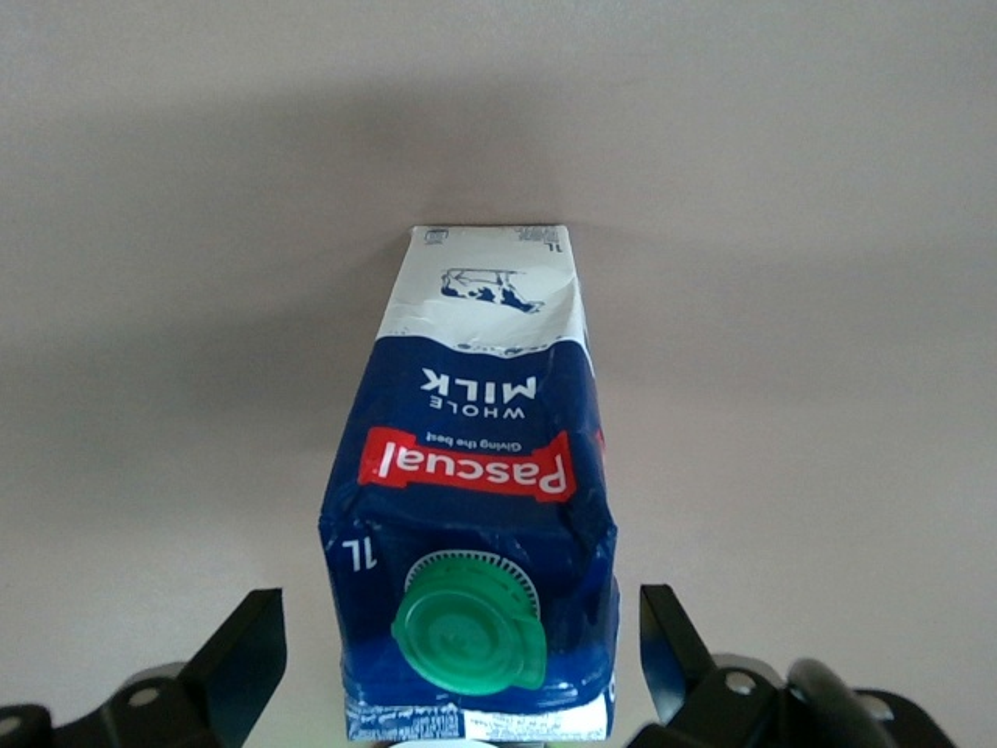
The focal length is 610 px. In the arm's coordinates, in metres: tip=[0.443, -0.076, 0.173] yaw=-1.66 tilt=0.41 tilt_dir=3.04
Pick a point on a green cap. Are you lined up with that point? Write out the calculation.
Green cap: pixel (469, 631)
Spot straight below the gripper: (462, 595)
Offset right in the picture ≈ 0.004 m
Offset up in the picture ≈ 0.022 m, after correcting for the viewing angle (in raw pixels, the point is below the landing spot)
Picture right, in the arm's axes = (cos(yaw), sin(yaw)) = (cos(-1.66), sin(-1.66)) = (-0.089, -0.996)
Picture up, in the arm's axes = (-sin(yaw), cos(yaw)) = (0.996, -0.089)
Move = offset right × picture right + offset up × picture up = 0.004 × (-0.089, -0.996) + 0.022 × (0.996, -0.089) = (0.022, -0.006) m
Target = tip + move = (0.443, -0.076) + (0.022, -0.006) = (0.465, -0.082) m
Length of the move = √(0.022² + (-0.006)²) = 0.023 m
Lined up (within 0.02 m)? 0.023 ≥ 0.02, so no
